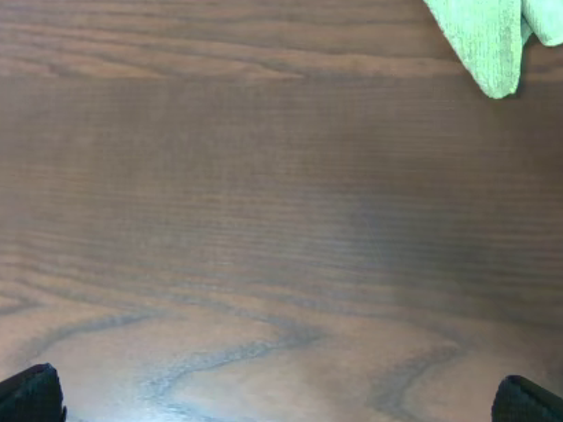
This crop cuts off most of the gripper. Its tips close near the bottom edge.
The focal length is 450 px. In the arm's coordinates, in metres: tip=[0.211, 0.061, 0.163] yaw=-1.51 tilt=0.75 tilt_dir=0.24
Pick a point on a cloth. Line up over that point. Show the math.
Cloth: pixel (488, 26)
Spot straight below the gripper: (323, 394)
Error right in the picture ≈ 0.109 m
Error up in the picture ≈ 0.217 m
Picture right, in the arm's axes = (cos(yaw), sin(yaw)) = (cos(-1.51), sin(-1.51)) = (0.061, -0.998)
Picture up, in the arm's axes = (-sin(yaw), cos(yaw)) = (0.998, 0.061)
Move = error right × picture right + error up × picture up = 0.109 × (0.061, -0.998) + 0.217 × (0.998, 0.061) = (0.223, -0.096) m
New position = tip + move = (0.211, 0.061) + (0.223, -0.096) = (0.434, -0.035) m
Length of the move = √(0.223² + (-0.096)²) = 0.243 m
Lined up before moving (within 0.02 m)? 0.243 ≥ 0.02, so no
